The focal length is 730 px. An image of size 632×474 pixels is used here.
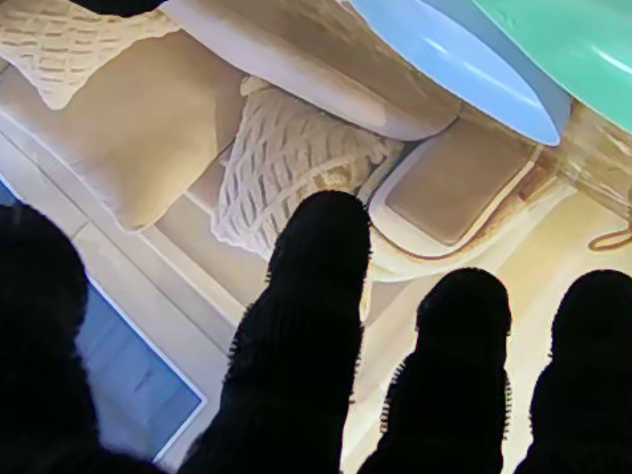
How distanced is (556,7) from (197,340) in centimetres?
57.6

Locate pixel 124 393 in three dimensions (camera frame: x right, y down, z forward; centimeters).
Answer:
(-18.7, 15.1, 74.6)

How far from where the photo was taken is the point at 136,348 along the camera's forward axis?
29.67 inches

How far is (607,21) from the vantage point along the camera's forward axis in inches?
8.70

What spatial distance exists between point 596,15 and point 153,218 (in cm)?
61.6

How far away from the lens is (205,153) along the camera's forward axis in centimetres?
79.5

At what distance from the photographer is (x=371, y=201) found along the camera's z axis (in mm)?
679

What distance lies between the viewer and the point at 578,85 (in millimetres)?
253

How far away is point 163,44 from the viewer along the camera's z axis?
864mm

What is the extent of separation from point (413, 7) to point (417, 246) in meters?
0.337

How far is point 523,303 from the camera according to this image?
24.13 inches

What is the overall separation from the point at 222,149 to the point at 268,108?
2.78 inches

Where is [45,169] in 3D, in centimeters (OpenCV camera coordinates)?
(-31.4, -8.2, 86.4)

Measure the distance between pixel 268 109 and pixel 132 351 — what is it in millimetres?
283

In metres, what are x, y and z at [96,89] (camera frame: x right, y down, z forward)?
(-0.258, -0.176, 0.860)

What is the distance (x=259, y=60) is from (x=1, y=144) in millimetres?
364

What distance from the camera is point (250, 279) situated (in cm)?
74.1

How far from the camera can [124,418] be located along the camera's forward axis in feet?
2.420
